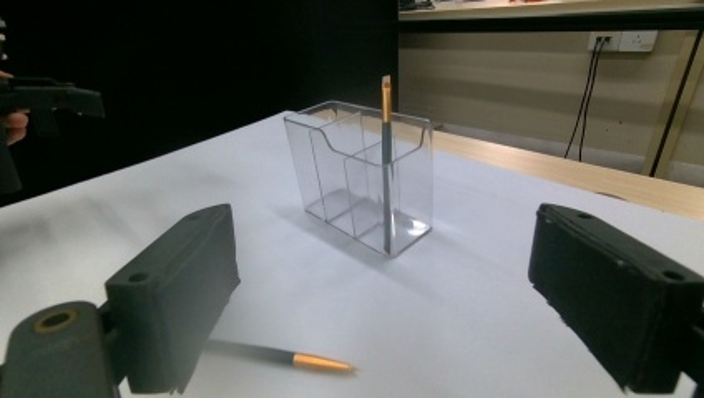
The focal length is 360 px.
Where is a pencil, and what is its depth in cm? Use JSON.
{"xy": [306, 360], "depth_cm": 21.5}
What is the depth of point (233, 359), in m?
0.229
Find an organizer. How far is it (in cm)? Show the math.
Location: (332, 130)
Opposite edges: (358, 106), (358, 241)
Apparent size = 241 - 106 = 135 px
True size ≈ 12.3 cm
Distance = focal length · true size / apparent size = 360 · 12.3 / 135 = 32.8 cm
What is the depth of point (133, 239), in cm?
36.7
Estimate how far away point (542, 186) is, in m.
0.357
